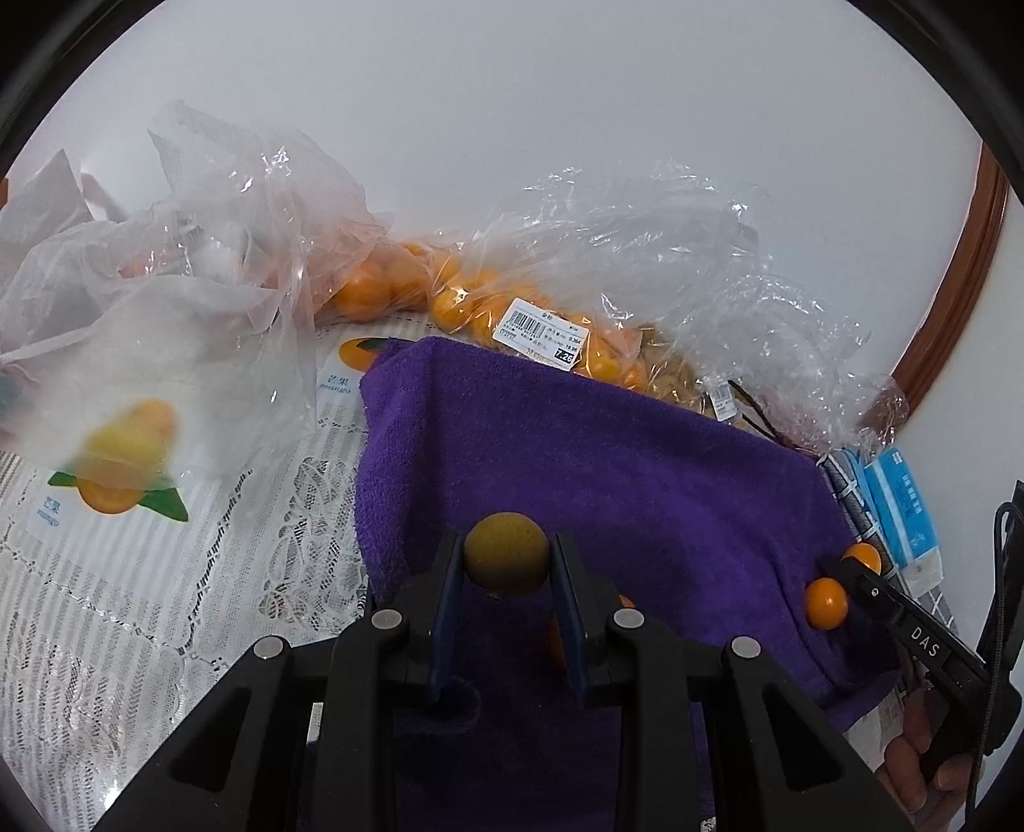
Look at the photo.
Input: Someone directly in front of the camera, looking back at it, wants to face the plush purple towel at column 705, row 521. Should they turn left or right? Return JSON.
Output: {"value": "left"}
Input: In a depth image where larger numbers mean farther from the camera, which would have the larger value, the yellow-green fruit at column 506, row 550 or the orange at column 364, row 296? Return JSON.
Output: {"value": "the orange"}
